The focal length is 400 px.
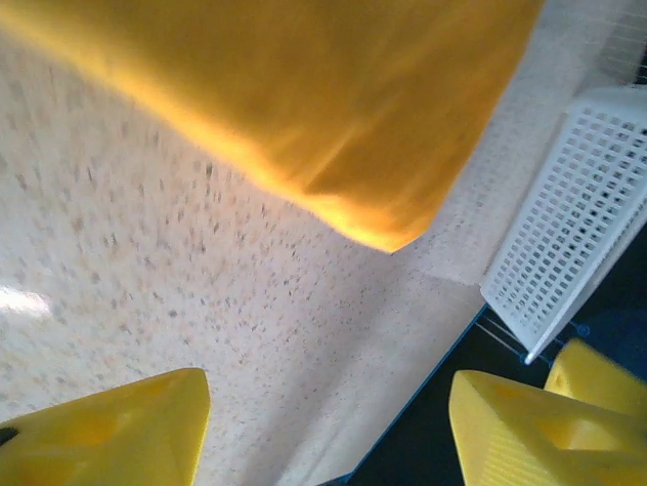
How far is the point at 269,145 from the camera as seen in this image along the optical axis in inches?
4.78

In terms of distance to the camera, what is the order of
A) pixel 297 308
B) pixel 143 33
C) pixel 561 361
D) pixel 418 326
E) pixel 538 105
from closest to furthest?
1. pixel 143 33
2. pixel 561 361
3. pixel 297 308
4. pixel 538 105
5. pixel 418 326

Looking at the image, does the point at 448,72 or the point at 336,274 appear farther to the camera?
the point at 336,274

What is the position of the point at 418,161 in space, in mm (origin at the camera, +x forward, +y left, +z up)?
(164, -39, 34)

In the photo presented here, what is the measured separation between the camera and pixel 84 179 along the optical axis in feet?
0.432

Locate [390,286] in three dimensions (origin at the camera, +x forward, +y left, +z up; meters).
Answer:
(0.348, -0.058, -0.038)

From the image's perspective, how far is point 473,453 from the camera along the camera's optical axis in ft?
0.265

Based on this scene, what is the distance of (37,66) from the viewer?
108 mm

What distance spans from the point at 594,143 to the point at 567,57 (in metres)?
0.092

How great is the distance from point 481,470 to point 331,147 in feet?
0.329

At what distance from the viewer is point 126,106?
0.128m

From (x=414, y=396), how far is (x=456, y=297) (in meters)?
0.244

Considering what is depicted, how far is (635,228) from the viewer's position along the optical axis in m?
0.362

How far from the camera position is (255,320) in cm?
23.9

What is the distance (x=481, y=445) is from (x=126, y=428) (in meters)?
0.065

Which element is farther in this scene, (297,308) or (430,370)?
(430,370)

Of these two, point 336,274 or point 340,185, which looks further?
point 336,274

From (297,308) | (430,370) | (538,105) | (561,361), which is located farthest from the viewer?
(430,370)

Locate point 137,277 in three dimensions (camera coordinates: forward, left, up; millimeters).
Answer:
(167, 78, -14)

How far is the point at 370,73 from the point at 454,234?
278mm

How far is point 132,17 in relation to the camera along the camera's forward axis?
0.295 feet

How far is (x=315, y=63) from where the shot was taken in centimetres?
11.8

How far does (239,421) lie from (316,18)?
0.897 ft
